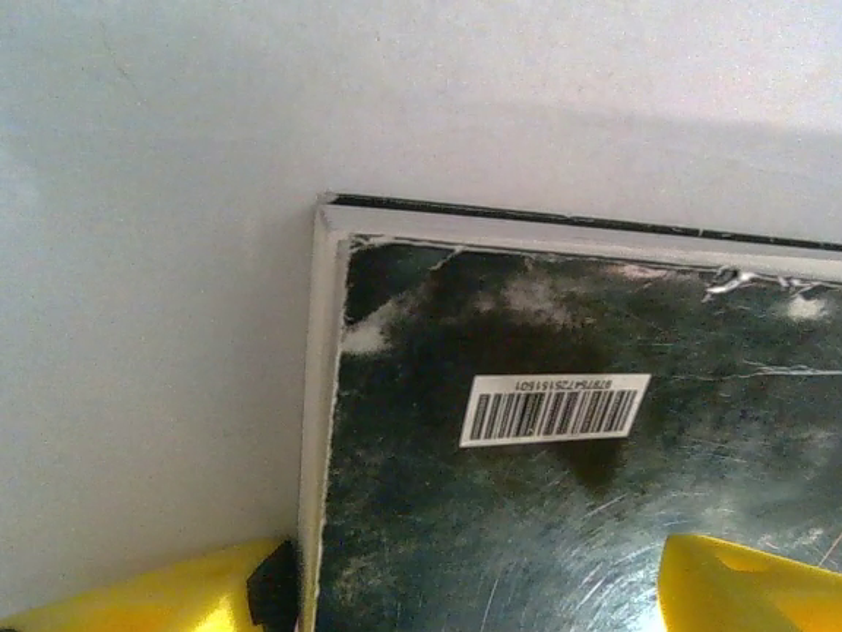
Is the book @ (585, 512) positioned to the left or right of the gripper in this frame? right
